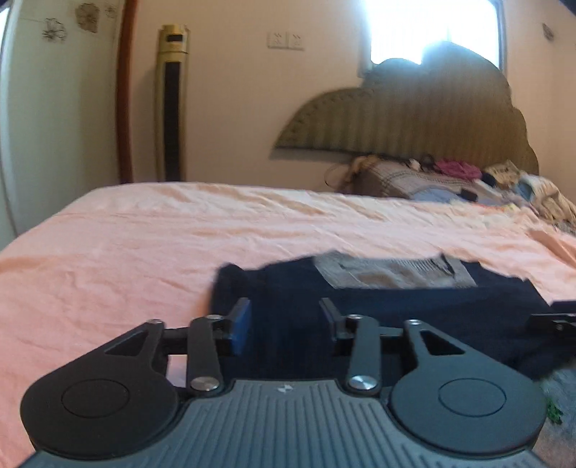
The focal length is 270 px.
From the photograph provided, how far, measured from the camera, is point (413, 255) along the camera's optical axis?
31.8cm

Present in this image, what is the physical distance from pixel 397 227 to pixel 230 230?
25.4 cm

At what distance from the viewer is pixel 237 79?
1.024m

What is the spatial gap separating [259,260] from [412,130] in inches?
49.10

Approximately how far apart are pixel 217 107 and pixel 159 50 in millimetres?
386

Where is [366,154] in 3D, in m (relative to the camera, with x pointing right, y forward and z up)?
(0.398, 1.208, 0.411)

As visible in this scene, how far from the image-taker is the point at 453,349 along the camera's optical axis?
70 mm

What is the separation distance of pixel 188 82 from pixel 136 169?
1.588 ft

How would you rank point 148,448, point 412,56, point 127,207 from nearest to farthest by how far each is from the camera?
point 148,448 < point 127,207 < point 412,56

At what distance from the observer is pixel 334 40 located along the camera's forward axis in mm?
986

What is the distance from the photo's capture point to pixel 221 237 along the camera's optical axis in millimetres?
324

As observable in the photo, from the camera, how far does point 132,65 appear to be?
0.918m

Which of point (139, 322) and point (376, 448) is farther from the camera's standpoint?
point (139, 322)

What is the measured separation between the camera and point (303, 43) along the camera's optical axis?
3.220ft

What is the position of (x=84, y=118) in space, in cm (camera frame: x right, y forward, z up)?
(-77.0, 74.4, 47.0)

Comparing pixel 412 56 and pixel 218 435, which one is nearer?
pixel 218 435

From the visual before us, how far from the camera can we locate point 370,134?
45.89 inches

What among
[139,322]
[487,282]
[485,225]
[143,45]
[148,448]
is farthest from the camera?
[143,45]

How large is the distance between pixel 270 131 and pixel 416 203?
824 mm

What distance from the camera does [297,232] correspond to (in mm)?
354

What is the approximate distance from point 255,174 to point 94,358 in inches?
48.05

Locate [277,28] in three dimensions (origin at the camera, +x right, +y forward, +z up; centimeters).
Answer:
(-3.0, 93.8, 95.2)

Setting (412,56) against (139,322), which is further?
(412,56)
